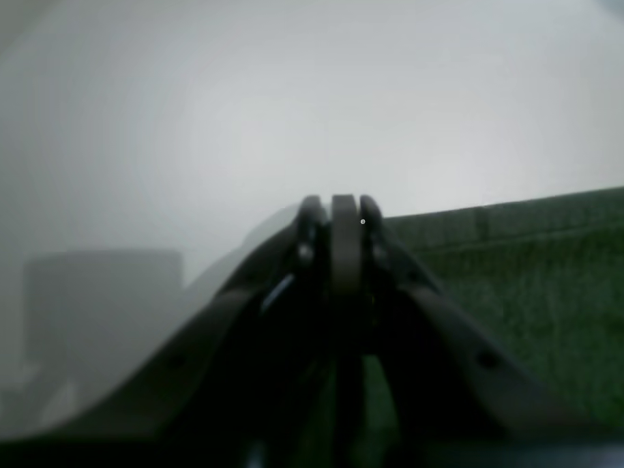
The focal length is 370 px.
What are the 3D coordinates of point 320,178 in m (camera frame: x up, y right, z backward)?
(0.018, 0.003, -0.120)

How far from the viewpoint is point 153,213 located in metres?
0.123

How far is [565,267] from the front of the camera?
116 mm

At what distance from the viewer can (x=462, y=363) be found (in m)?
0.059

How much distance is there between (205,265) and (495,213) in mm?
94

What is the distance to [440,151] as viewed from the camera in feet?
0.387

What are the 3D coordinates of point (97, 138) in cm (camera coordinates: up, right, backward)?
(3.1, -7.0, -12.6)

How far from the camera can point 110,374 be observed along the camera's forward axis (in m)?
0.123

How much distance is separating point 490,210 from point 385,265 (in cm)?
5.0

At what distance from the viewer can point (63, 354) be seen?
124mm

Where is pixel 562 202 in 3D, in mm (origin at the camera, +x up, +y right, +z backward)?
(10, 81, -115)

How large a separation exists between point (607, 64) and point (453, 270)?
8.5cm

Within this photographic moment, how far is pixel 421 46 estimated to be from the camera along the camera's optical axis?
120 millimetres

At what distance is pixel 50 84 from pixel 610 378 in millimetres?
210

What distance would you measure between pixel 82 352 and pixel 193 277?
43mm

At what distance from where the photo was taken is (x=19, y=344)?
4.93 inches

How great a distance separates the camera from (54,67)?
12.8 centimetres

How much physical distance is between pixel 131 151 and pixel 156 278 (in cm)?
4.2
